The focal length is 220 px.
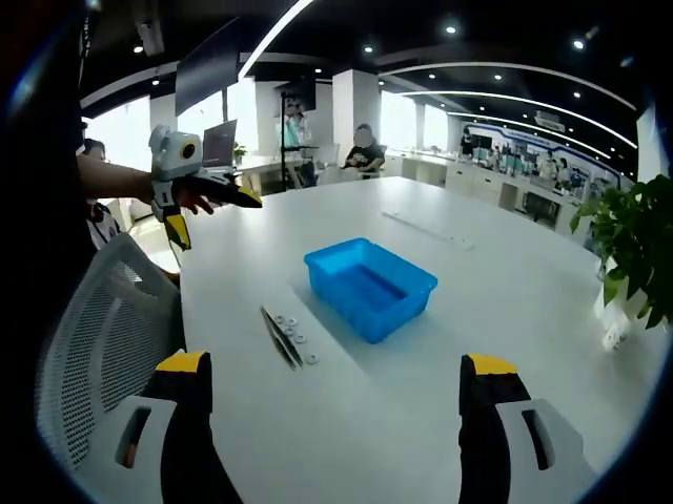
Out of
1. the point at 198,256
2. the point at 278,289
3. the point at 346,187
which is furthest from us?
the point at 346,187

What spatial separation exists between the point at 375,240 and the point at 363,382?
1.117 feet

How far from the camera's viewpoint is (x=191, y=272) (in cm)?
38.4

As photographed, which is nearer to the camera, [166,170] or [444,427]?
[444,427]

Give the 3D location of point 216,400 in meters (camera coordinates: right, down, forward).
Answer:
(-0.130, 0.153, 0.173)

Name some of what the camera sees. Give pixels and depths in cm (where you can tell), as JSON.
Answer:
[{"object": "washers", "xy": [300, 338], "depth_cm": 26.2}, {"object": "mesh chair", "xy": [100, 336]}]

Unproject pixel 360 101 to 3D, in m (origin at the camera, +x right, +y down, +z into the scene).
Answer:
(0.397, -2.905, 3.405)

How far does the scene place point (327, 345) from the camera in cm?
25.3

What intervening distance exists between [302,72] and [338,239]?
441.9 cm

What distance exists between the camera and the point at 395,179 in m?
1.207

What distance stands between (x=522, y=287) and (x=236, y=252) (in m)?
0.608

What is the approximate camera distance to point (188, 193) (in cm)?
27.9

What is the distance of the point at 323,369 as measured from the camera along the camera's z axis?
223mm

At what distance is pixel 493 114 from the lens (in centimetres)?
390.3

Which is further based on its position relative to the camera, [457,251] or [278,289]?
[457,251]

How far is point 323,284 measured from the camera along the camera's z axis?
1.018 ft

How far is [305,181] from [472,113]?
17.332ft

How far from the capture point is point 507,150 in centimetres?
354.9
